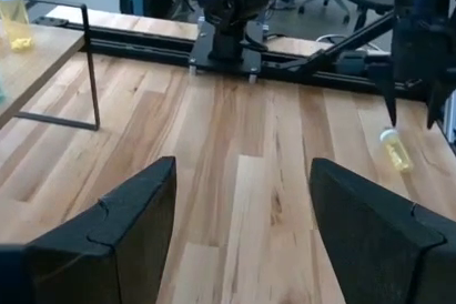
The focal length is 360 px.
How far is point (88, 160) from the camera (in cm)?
45.1
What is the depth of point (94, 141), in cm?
47.8
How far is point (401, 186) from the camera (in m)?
0.46
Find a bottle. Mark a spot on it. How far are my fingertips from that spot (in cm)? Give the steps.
Where the fingertips would meet: pixel (250, 175), depth ≈ 11.0 cm
Bottle: pixel (396, 150), depth ≈ 50.5 cm
Forward = object depth - fingertip depth = 50.5 - 11.0 = 39.5 cm
Right of the fingertips ≈ 24.3 cm
Down from the fingertips ≈ 3.4 cm
Distance = √(forward² + right² + down²) = √(39.5² + 24.3² + 3.4²) = 46.5 cm
